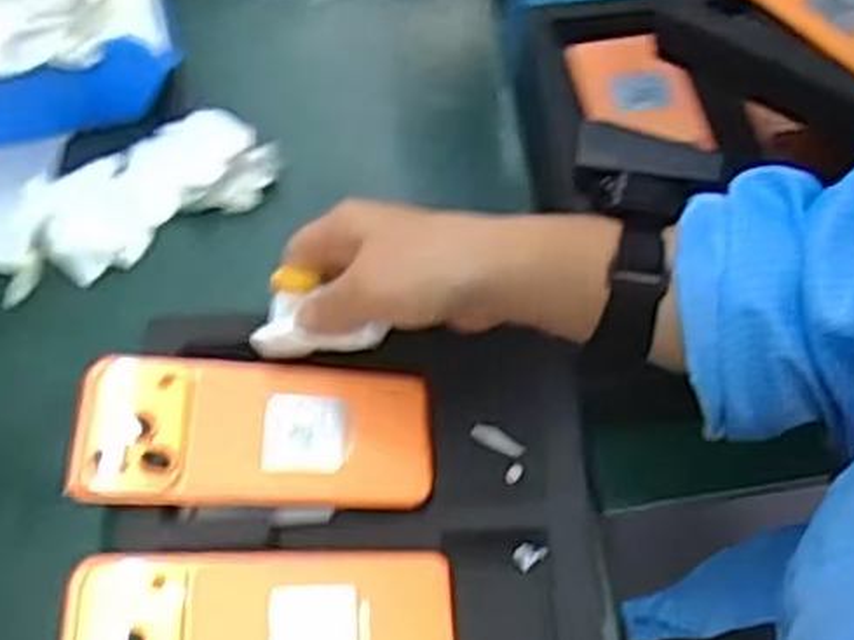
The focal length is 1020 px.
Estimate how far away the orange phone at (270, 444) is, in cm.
49.6
